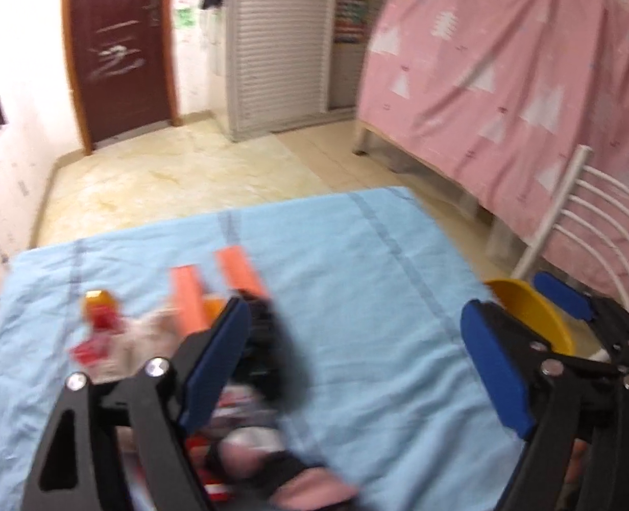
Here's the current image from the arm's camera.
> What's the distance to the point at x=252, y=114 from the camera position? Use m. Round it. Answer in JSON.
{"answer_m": 2.02}
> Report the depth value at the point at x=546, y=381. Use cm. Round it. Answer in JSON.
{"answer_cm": 6}
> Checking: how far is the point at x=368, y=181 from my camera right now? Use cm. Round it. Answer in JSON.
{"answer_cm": 177}
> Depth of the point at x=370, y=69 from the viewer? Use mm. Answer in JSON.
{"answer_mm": 1577}
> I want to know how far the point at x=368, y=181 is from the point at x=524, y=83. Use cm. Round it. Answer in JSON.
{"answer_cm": 103}
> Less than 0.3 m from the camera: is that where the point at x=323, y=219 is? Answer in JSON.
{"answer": false}
